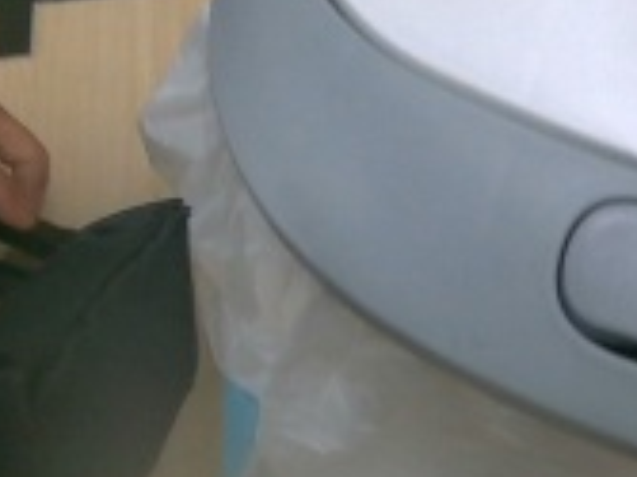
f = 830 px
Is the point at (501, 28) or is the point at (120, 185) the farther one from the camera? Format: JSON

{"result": "point at (120, 185)"}

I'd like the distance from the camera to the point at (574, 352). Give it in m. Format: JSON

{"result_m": 0.106}

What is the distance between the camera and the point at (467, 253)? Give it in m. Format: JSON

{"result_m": 0.113}

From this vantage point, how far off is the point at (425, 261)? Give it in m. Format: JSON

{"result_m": 0.114}

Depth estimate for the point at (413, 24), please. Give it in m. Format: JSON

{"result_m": 0.126}

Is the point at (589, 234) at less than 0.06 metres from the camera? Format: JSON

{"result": false}

